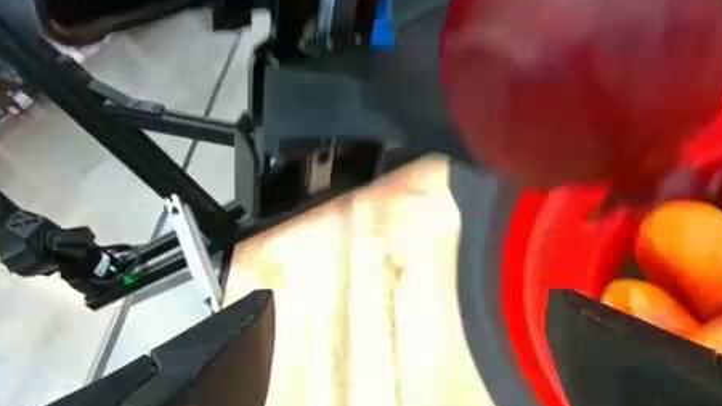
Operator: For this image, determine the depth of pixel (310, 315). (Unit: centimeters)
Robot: approximately 52.8 cm
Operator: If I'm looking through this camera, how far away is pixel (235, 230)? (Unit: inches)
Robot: approximately 27.2 in
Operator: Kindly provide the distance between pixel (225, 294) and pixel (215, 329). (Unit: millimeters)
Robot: approximately 579 mm
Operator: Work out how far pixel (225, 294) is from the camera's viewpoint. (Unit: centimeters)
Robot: approximately 63.7 cm
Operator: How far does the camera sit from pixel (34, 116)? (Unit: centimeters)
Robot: approximately 588.3 cm
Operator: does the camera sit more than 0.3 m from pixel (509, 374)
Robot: no
